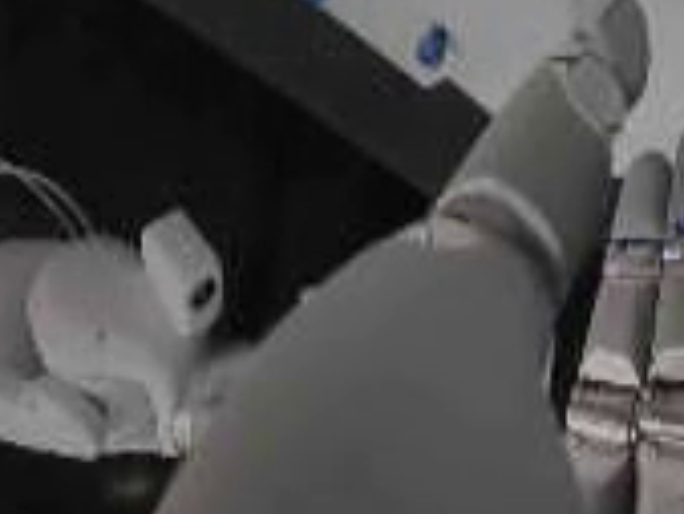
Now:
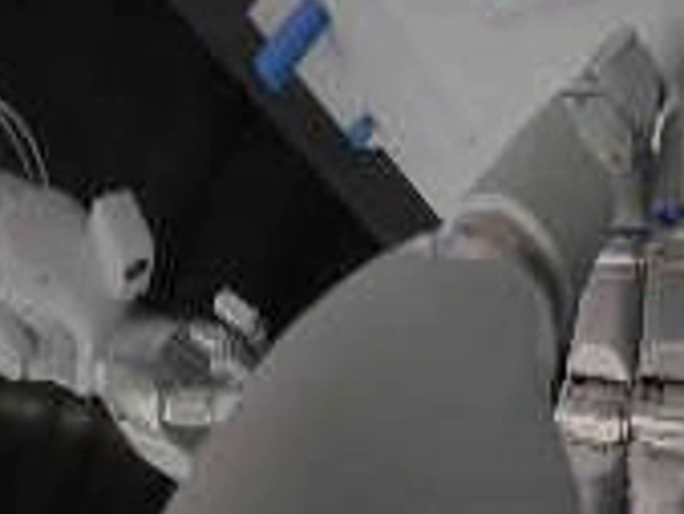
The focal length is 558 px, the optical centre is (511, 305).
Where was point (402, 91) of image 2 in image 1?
out of view
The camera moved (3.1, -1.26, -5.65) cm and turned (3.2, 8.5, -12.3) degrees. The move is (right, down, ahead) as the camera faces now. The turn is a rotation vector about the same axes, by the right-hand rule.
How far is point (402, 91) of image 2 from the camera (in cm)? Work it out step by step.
Same point in image 1: out of view, so can't triangulate
Depth ~ 24.9 cm
